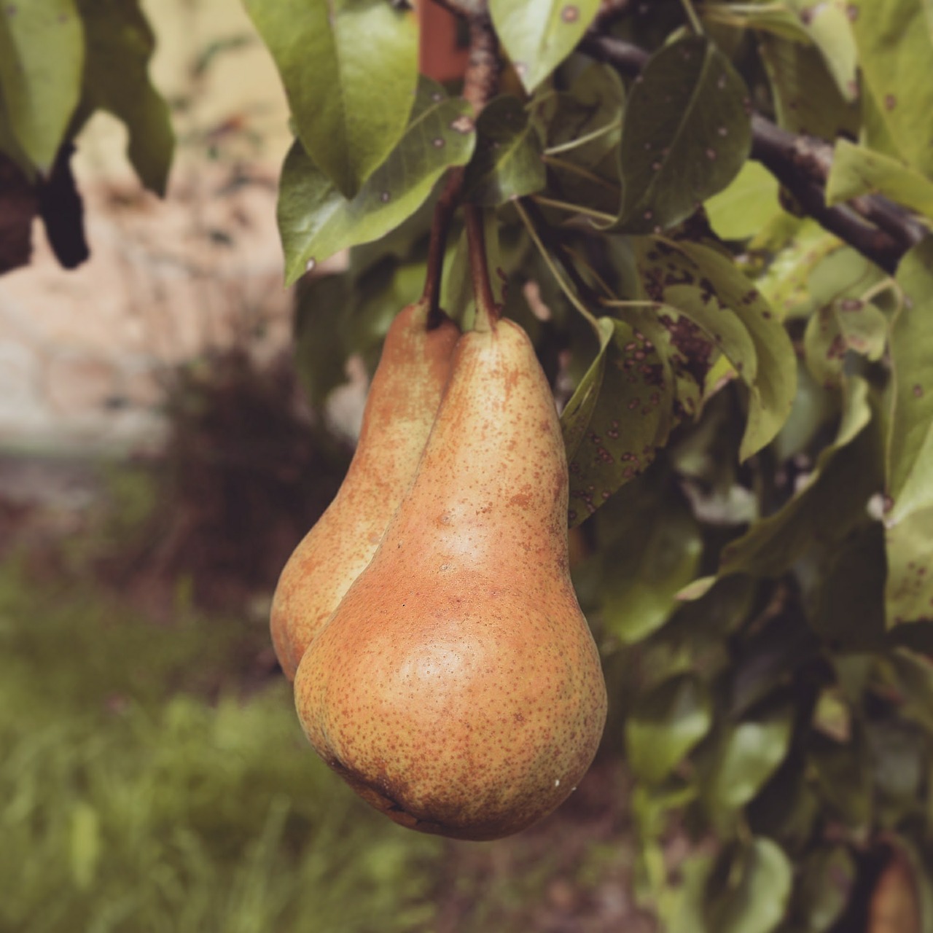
How far is the ripe pear seen at (466, 622) from where the picture was taken? [mm]
=> 344
How much distance separates the camera from the spotted leaf seen at (383, 189)? [mm]
=> 391
Tell me the distance from the camera to the green leaf seen at (752, 317). [mm]
=> 414
Is it the pear stem seen at (439, 245) or the tree branch seen at (800, 173) that's farther from the camera?
=> tree branch
Compute the norm of the vector from the ripe pear seen at (466, 622) to the pear stem seen at (439, 245). [mm]
=> 96
I want to know how far the green leaf seen at (752, 317) is from the tree branch seen at (800, 173). [mm]
=> 73
Distance from the point at (635, 375) to the point at (558, 673)? [mm]
=> 92
Am I right that the point at (558, 673) is closer to the camera than the point at (635, 375), or not? Yes or no?
=> yes
